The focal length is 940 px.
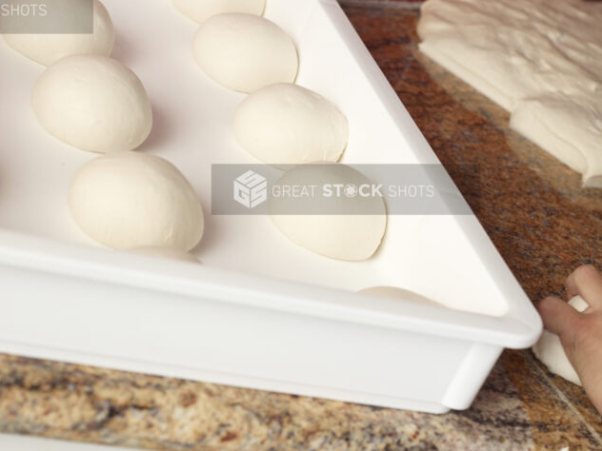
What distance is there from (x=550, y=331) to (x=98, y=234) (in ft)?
1.55

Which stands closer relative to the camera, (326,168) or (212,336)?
(212,336)

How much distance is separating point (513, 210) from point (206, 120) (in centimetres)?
44

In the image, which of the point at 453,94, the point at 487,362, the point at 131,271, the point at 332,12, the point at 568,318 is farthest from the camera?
the point at 453,94

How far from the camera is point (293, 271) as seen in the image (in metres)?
0.97

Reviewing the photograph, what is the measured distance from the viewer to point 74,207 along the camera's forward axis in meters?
0.90

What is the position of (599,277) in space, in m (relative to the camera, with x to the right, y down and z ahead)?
(0.32, 0.06, 1.00)

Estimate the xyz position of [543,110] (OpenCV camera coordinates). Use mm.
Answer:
(368, -174, 1401)

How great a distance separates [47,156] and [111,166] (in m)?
0.13

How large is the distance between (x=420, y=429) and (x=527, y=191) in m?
0.57

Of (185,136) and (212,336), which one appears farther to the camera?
(185,136)

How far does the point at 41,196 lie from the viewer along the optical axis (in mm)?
934

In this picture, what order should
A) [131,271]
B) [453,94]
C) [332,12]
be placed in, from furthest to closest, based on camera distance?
1. [453,94]
2. [332,12]
3. [131,271]

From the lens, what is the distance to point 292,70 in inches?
48.0

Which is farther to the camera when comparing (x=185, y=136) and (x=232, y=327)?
(x=185, y=136)

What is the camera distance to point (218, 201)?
102cm

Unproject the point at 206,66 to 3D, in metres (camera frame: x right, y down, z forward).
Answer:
(-0.12, -0.20, 1.19)

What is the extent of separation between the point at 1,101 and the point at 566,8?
1170mm

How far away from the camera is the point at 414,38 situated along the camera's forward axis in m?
1.59

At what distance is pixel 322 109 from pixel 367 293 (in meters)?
0.34

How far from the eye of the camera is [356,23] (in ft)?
5.15

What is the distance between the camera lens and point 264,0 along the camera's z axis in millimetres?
1330

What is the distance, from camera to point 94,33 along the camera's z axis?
1090 millimetres
